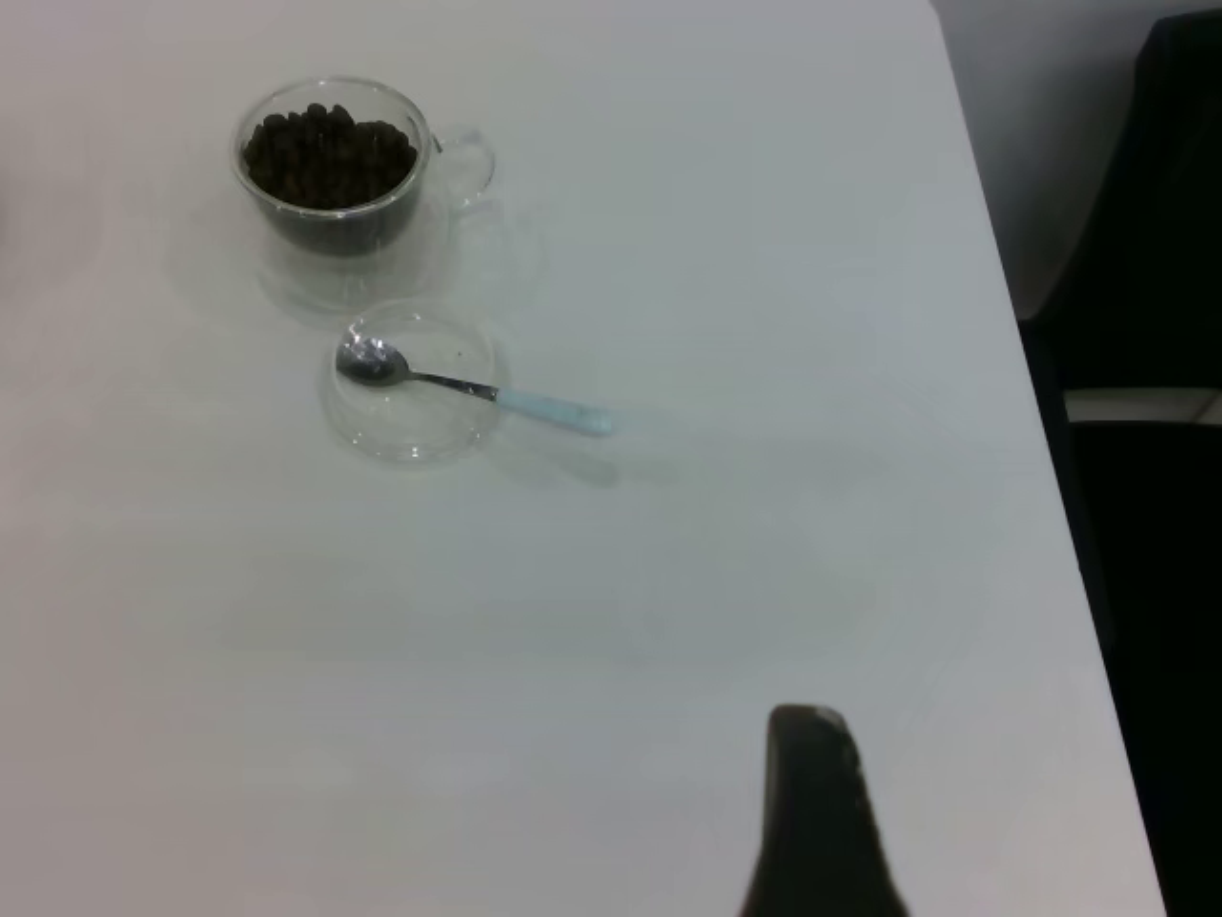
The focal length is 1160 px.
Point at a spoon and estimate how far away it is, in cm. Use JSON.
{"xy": [371, 362], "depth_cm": 55.1}
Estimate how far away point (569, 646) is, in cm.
49.0
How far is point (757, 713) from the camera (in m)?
0.481
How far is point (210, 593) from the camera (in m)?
0.492
